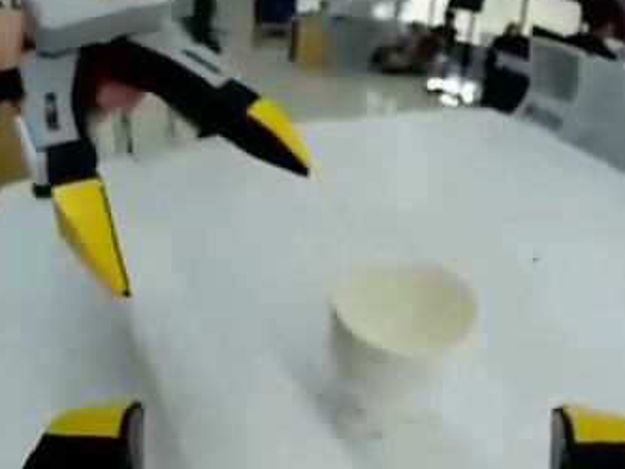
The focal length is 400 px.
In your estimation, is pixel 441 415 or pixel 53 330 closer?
pixel 441 415

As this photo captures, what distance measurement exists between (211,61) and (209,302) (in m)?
0.204

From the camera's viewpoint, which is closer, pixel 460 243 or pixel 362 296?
pixel 362 296

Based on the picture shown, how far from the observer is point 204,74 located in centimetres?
20.0

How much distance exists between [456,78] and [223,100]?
5.028 meters

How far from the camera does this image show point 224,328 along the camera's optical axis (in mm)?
311

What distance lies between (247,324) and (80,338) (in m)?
0.145

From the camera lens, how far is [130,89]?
7.96 inches

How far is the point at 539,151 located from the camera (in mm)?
777

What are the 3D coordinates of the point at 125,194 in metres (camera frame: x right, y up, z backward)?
(-0.249, 0.052, -0.489)

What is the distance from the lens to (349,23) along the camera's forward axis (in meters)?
4.506

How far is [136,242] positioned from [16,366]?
0.191 meters

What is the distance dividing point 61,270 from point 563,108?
2.192 m

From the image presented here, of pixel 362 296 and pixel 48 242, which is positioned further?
pixel 48 242

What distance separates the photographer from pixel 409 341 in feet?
0.564

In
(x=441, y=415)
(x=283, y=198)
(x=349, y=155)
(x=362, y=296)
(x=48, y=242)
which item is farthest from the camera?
(x=349, y=155)

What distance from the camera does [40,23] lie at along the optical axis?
134 mm

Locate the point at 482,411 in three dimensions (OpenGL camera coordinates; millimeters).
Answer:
(121, -129, -250)

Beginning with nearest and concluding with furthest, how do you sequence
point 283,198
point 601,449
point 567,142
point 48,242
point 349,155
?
point 601,449
point 48,242
point 283,198
point 349,155
point 567,142

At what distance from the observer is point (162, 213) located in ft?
1.487

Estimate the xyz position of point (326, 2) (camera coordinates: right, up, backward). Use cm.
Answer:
(14.0, 306.9, -466.8)

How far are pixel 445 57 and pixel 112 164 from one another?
4.880 m

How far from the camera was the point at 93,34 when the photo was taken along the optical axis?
0.524 ft
